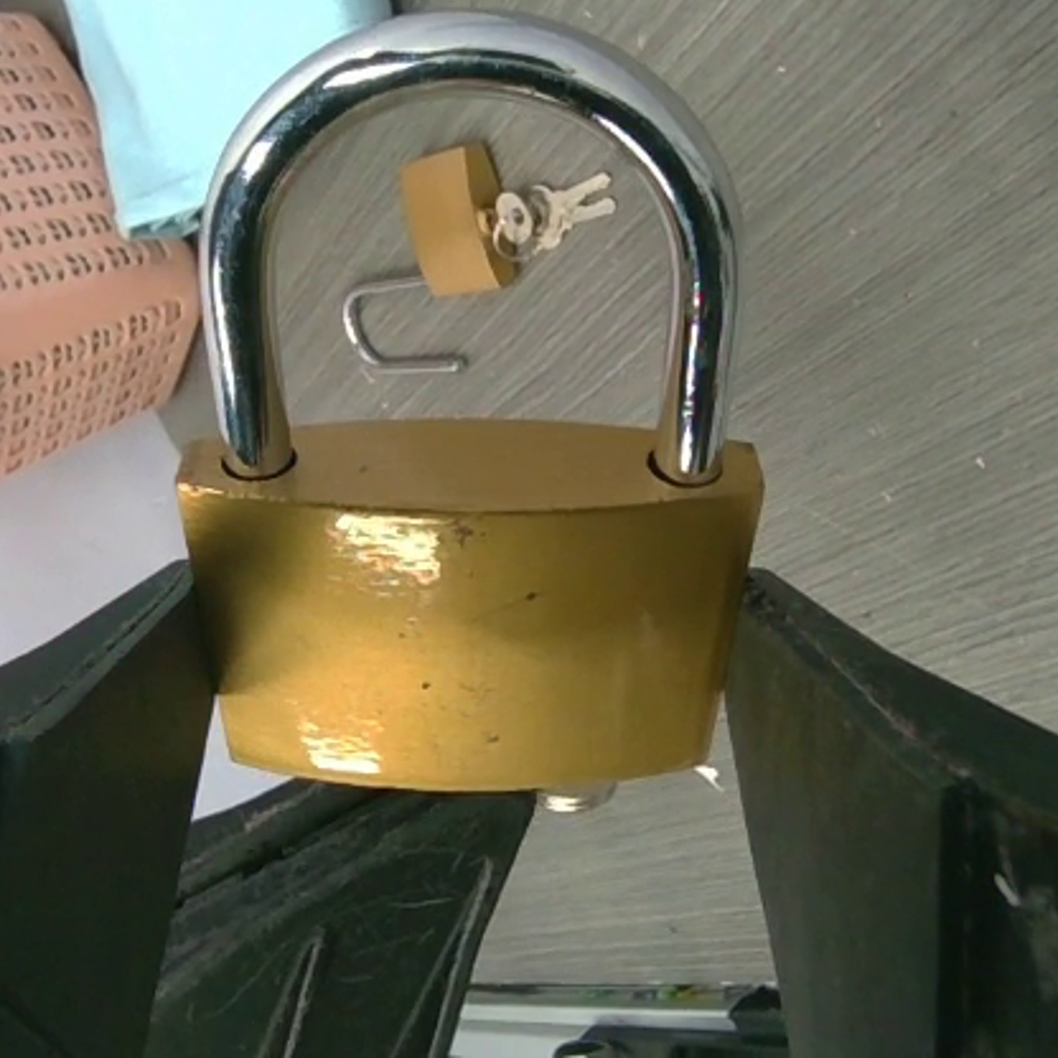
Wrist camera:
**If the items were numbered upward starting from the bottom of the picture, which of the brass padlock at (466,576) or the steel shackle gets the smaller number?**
the brass padlock

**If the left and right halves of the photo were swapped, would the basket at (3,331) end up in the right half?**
yes

